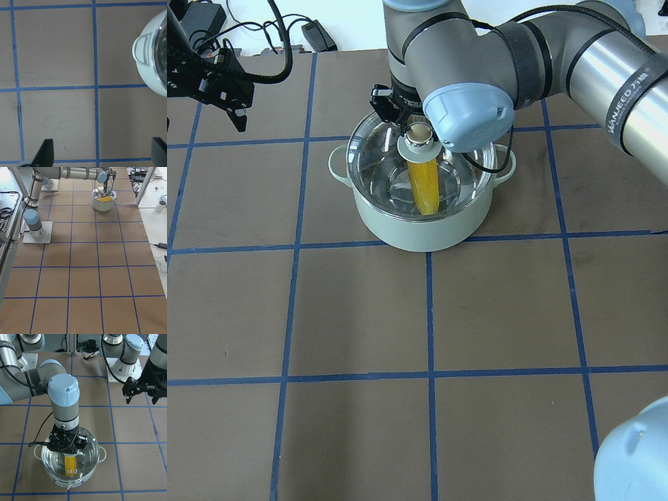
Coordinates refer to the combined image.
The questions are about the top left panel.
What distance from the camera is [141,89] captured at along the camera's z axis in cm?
48.5

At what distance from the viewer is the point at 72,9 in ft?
1.535

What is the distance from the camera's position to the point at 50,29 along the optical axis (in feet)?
1.565

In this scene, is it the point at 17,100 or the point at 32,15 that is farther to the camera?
the point at 17,100

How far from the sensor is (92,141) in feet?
1.674

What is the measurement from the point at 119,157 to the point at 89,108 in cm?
18.8

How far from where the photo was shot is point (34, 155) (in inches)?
20.64

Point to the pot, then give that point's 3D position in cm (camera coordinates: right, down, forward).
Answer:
(147, 69), at (15.7, -3.4, 39.3)

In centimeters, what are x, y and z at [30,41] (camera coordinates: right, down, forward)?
(-15.5, -12.4, 48.4)

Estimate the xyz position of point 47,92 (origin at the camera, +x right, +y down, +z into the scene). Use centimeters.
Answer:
(-11.1, 2.7, 49.8)

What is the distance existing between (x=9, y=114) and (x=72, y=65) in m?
0.250

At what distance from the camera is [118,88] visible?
19.19 inches

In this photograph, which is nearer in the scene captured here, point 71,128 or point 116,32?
point 116,32

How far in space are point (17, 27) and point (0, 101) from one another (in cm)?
22.9

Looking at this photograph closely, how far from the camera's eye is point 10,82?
1.641 feet

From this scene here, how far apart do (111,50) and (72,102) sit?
19.6 cm

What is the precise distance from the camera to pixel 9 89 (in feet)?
1.650
